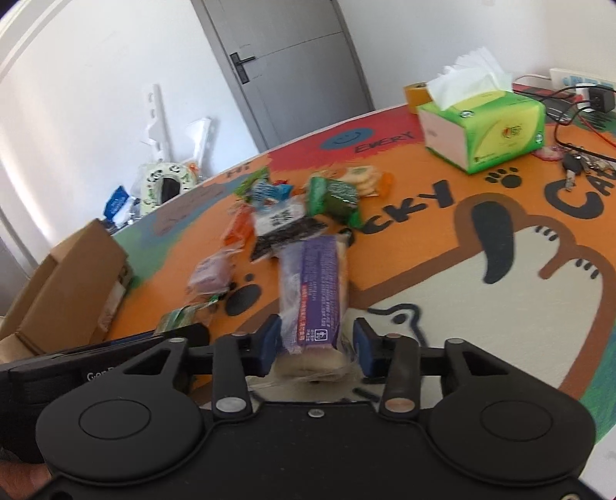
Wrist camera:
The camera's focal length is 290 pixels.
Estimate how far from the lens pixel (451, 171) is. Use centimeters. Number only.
27.1
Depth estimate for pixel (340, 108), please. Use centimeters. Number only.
178.9
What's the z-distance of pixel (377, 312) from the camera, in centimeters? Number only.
17.6
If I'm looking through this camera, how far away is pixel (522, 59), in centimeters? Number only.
46.5
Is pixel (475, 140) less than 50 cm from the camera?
yes
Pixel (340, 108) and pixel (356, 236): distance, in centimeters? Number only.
183.4
